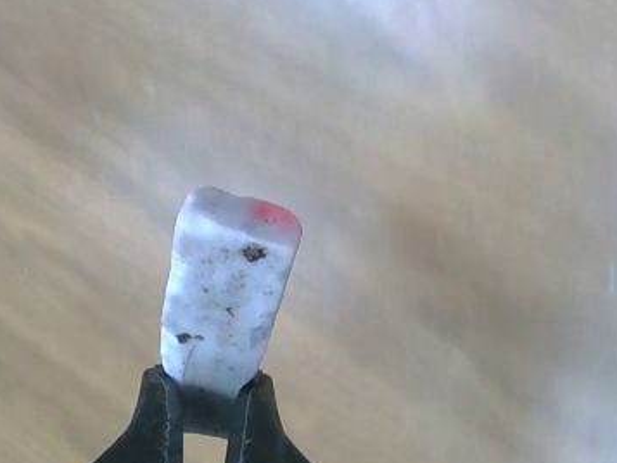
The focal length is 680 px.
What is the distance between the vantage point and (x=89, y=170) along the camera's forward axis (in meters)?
0.266

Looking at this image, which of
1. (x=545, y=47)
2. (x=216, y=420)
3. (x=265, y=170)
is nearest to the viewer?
(x=216, y=420)

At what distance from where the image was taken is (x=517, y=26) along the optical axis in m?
0.218

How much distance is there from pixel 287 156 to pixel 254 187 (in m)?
0.017

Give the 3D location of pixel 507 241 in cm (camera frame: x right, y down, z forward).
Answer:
(6.4, 0.4, 22.8)

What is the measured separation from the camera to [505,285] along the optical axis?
230 millimetres

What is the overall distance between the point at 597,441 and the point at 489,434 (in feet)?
0.112

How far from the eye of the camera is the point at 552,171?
0.221 meters

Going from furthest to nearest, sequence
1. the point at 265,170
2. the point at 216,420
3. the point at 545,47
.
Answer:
the point at 265,170, the point at 545,47, the point at 216,420

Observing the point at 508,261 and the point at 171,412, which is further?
the point at 508,261

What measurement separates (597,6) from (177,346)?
0.163 m

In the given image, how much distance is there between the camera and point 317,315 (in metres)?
0.250

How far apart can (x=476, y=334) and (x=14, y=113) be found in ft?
0.652

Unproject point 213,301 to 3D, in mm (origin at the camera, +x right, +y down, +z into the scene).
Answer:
(-17, 12, 118)

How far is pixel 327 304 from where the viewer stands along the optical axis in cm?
24.8

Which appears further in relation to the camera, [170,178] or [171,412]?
[170,178]

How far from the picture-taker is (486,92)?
223 millimetres

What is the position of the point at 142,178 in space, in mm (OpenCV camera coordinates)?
(-64, -20, 260)

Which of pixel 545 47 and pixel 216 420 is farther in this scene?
pixel 545 47

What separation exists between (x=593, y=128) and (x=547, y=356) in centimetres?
7.4

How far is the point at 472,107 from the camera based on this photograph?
0.737 ft

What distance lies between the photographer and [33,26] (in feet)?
0.863

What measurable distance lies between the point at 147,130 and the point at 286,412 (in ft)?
0.394
